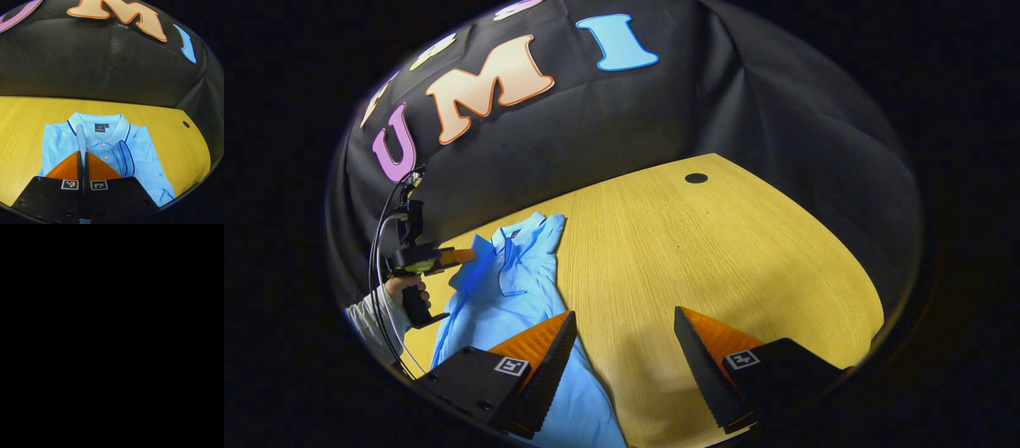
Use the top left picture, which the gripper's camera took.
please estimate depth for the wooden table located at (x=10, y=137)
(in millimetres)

The camera is 125 millimetres from the wooden table located at (x=10, y=137).

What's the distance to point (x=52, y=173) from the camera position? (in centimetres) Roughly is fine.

It's about 7 centimetres away.

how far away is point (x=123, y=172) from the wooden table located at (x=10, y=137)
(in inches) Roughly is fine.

The distance is about 10 inches.

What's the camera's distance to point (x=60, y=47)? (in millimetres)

Somewhere near 180 millimetres.

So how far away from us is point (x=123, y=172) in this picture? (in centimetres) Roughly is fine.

Its depth is about 15 centimetres.

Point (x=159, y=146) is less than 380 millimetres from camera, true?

Yes

